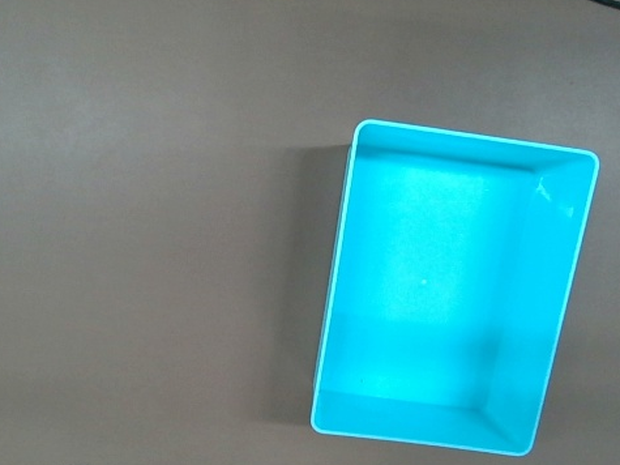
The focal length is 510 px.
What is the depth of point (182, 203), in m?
0.593
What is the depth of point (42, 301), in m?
0.613
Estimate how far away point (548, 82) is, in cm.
57.3
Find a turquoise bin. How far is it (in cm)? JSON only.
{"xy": [461, 225], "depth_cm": 60.2}
